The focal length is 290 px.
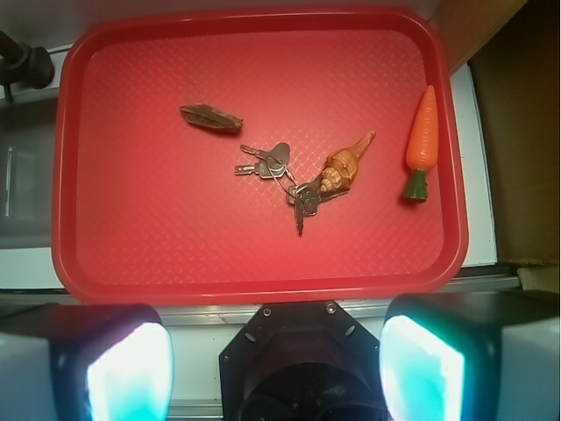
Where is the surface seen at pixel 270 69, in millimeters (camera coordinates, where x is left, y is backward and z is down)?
(-4, -311, -158)

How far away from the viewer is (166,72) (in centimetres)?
31.5

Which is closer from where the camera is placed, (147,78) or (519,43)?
(519,43)

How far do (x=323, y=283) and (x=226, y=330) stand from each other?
109mm

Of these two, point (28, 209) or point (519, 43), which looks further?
point (28, 209)

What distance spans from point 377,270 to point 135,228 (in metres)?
0.25

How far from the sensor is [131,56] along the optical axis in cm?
31.8

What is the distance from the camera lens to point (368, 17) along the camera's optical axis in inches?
11.91

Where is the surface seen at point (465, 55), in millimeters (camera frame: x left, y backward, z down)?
(-203, -276, -163)

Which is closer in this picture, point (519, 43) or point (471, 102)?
point (519, 43)

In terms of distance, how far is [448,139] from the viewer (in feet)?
0.93

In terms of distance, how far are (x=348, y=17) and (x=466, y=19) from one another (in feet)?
0.39

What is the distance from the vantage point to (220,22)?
30.8 cm

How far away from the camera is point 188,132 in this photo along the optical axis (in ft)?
1.01

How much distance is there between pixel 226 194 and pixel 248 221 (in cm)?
3.6

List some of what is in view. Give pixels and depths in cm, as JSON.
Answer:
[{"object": "tray", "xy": [176, 227], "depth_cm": 29.9}, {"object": "wood chip", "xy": [210, 117], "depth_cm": 29.3}]

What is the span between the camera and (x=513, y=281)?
0.28m

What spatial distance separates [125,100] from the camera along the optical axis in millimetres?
314
